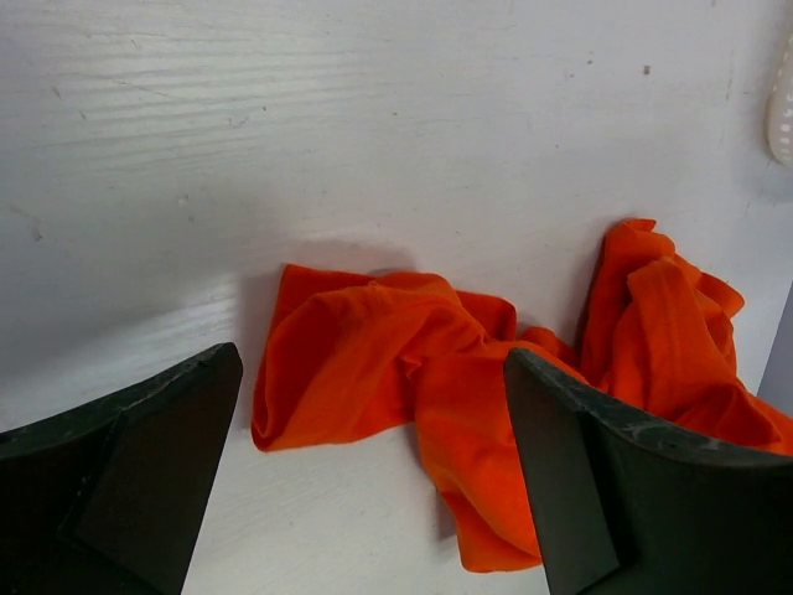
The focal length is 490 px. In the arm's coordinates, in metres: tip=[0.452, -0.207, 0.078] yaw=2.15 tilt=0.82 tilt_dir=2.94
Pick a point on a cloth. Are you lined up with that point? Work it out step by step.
Cloth: at (367, 353)
Going straight down, the gripper lands at: (323, 327)
Offset right in the image ≈ 0.015 m
Offset up in the image ≈ -0.012 m
Image right, in the arm's axes = (cos(yaw), sin(yaw)) = (cos(2.15), sin(2.15)) = (-0.547, 0.837)
Image up, in the arm's axes = (-sin(yaw), cos(yaw)) = (-0.837, -0.547)
Move = offset right · image right + offset up · image up = 0.015 · (-0.547, 0.837) + (-0.012) · (-0.837, -0.547) = (0.002, 0.019) m
New position = tip + move = (0.452, -0.207) + (0.002, 0.019) = (0.454, -0.188) m
Distance to move = √(0.002² + 0.019²) = 0.019 m
Lined up (within 0.02 m)? 0.019 < 0.02, so yes
